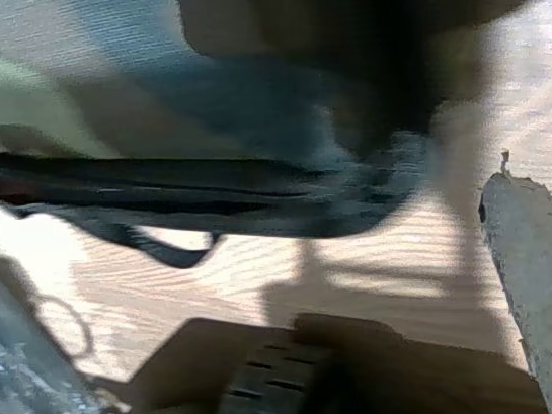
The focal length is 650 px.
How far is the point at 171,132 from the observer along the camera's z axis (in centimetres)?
23.6

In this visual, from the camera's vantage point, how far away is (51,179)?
258mm

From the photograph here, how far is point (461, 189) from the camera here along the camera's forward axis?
0.386m

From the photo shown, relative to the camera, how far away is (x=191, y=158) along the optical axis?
24.0 centimetres

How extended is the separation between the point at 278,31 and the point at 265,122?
32mm

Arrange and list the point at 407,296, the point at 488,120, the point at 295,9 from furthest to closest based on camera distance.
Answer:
the point at 407,296
the point at 488,120
the point at 295,9

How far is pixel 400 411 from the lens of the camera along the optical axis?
1.730 feet

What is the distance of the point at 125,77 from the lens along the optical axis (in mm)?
227

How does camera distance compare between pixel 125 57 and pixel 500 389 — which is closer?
pixel 125 57

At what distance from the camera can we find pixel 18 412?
2.328 ft

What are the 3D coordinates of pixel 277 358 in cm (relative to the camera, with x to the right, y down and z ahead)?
(-0.1, 11.1, 47.6)

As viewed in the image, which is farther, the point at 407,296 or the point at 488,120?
the point at 407,296

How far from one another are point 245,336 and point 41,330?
27.2cm

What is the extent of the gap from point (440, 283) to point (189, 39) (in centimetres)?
28.1

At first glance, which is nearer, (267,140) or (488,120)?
(267,140)

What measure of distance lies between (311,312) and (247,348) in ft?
0.294

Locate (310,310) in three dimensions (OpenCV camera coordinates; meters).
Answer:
(0.024, 0.078, 0.499)

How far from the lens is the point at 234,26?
0.661 feet

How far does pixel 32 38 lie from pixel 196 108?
0.222 feet

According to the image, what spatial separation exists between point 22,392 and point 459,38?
59.9cm

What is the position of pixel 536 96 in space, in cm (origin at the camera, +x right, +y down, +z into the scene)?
(12.5, -5.3, 34.0)

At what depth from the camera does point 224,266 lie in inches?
19.79

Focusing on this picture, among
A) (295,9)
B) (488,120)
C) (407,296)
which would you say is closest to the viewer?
(295,9)
